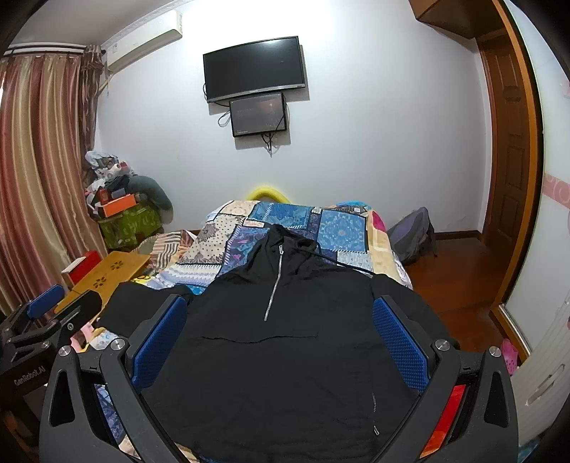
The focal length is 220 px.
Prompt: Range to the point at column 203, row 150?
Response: 1.55 meters

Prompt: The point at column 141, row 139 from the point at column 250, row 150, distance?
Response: 1.03 meters

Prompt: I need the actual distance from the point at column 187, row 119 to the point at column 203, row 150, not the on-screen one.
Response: 0.30 meters

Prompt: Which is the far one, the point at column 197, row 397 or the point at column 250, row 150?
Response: The point at column 250, row 150

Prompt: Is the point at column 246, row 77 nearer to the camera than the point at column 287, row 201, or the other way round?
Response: The point at column 246, row 77

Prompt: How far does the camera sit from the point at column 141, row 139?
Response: 1.52 meters

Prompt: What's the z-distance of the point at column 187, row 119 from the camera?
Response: 1.45 meters

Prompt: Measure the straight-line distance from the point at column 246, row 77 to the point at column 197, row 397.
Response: 1.66 meters

